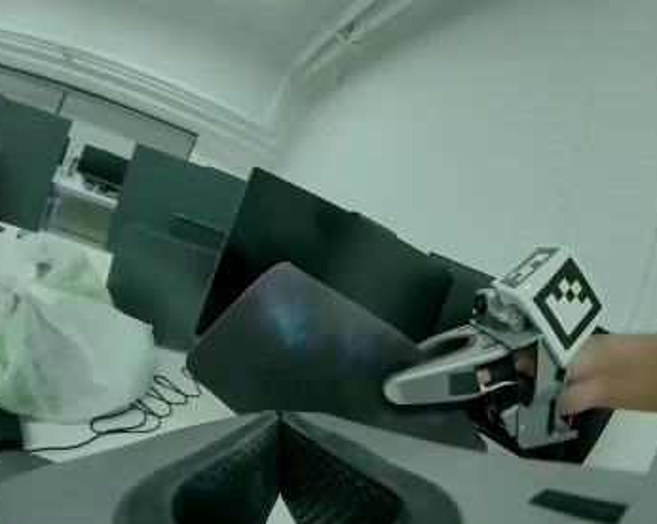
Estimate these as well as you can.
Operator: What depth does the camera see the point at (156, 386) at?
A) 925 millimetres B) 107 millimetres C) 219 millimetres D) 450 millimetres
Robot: D) 450 millimetres
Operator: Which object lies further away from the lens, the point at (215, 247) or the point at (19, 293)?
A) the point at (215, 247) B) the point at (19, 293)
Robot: A) the point at (215, 247)
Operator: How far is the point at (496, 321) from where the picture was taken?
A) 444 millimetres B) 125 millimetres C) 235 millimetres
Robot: C) 235 millimetres
